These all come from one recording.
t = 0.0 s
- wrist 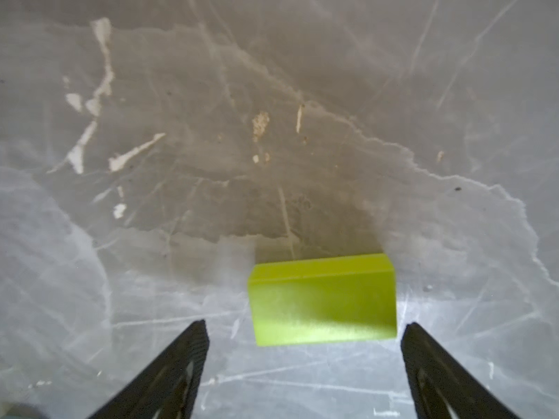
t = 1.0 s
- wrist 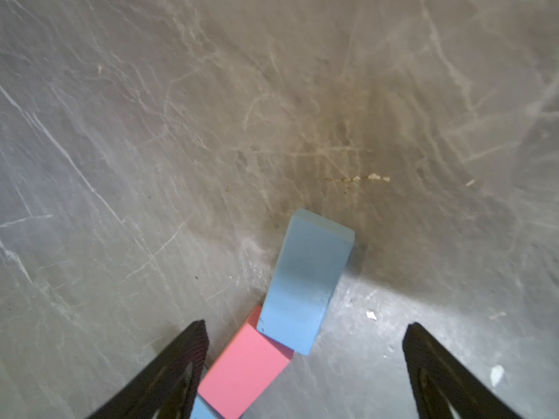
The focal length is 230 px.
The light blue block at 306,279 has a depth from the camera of 11 cm.
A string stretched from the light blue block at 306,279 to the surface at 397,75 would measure 9 cm.
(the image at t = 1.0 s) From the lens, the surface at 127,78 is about 13 cm away.
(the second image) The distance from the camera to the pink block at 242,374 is 13 cm.
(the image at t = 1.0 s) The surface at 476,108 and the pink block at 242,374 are 16 cm apart.
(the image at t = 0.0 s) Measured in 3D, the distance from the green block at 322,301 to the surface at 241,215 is 5 cm.
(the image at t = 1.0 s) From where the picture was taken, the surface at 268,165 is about 12 cm away.
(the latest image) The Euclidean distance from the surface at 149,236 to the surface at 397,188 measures 14 cm.
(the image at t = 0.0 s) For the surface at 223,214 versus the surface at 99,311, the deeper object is the surface at 99,311.
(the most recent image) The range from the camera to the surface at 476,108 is 8 cm.
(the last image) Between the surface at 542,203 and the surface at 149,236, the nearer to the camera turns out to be the surface at 542,203.
